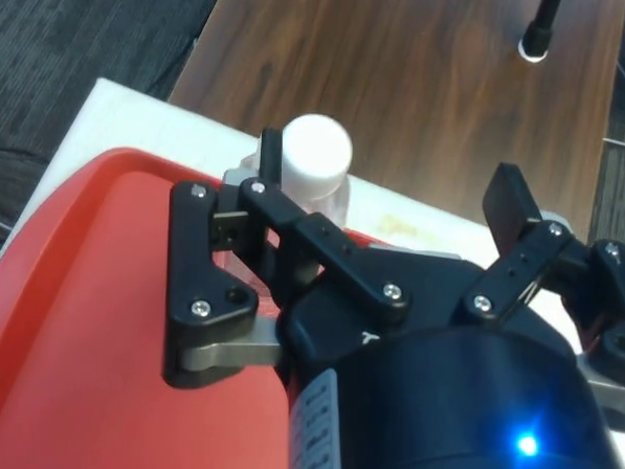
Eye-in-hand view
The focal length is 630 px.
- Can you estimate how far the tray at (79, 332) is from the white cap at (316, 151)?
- approximately 26.0 cm
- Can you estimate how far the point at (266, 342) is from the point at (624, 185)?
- approximately 158.2 cm
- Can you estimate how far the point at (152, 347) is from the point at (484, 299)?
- approximately 34.6 cm
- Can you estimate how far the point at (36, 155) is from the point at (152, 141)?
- approximately 89.3 cm
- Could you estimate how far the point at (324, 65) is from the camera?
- approximately 60.3 cm
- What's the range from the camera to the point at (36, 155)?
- approximately 129.2 cm
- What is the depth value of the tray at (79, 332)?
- approximately 44.4 cm
